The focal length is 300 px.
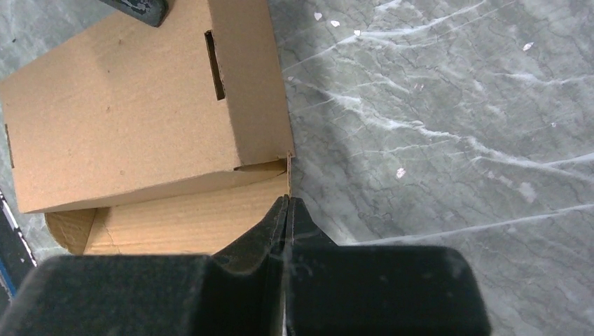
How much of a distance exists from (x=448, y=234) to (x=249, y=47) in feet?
0.438

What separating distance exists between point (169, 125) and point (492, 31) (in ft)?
0.495

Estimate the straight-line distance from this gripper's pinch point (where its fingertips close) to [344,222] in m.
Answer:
0.038

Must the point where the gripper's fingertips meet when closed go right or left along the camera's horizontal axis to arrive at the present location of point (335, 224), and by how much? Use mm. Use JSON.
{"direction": "right", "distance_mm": 24}

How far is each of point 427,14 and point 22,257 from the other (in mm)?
428

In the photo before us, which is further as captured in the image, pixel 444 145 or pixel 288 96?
pixel 288 96

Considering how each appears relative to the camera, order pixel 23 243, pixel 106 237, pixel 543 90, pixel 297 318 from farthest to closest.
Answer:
pixel 23 243
pixel 106 237
pixel 543 90
pixel 297 318

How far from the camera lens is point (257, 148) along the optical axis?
140 mm

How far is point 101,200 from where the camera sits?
0.592 ft

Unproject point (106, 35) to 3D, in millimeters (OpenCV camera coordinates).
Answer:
(-101, -68, 156)

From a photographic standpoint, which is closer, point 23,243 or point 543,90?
point 543,90

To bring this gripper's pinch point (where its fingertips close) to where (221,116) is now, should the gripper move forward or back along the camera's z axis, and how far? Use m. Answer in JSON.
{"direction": "back", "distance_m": 0.020}

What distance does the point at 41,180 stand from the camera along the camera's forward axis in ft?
0.620

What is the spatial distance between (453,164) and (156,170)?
0.142 meters

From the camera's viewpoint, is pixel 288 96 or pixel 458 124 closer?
pixel 458 124

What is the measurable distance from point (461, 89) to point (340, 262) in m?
0.134

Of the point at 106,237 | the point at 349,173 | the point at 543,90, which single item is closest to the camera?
the point at 543,90

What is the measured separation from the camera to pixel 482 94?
0.136 m

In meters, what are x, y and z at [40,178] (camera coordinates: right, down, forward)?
(-0.164, 0.007, 0.189)

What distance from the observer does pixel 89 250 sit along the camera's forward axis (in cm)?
24.8

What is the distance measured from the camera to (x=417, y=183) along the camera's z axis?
0.151 m

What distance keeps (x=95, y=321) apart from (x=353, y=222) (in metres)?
0.147

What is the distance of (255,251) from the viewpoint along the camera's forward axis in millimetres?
80

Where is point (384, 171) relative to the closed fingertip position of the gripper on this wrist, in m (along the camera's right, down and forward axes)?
(0.048, -0.016, 0.008)

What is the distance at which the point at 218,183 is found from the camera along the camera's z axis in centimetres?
16.6

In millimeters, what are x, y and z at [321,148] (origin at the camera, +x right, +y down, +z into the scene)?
(10, -10, 169)

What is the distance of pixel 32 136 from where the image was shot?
190 millimetres
